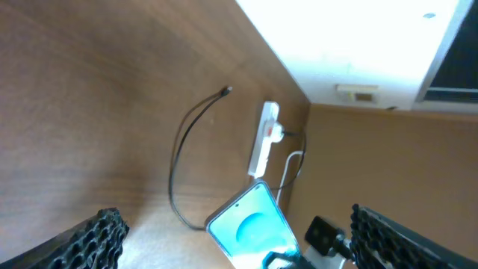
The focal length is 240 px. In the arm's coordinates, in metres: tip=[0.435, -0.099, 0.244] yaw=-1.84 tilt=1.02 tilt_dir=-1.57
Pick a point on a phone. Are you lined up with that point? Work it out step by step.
Phone: pixel (248, 228)
Where the gripper would land if lowered straight down: (11, 134)
Offset right in the image: about 0.117 m
Offset up in the image: about -0.092 m
Image right, in the arm's axes = (cos(yaw), sin(yaw)) = (cos(-1.84), sin(-1.84)) = (-0.266, -0.964)
Image up, in the arm's axes = (-sin(yaw), cos(yaw)) = (0.964, -0.266)
Move = offset right * image right + offset up * image up = 0.117 * (-0.266, -0.964) + (-0.092) * (0.964, -0.266) = (-0.120, -0.088) m
New position = tip + move = (0.435, -0.099) + (-0.120, -0.088) = (0.315, -0.187) m
Distance to move = sqrt((-0.120)^2 + (-0.088)^2) = 0.149 m
Lined up (within 0.02 m)? 0.149 >= 0.02, so no
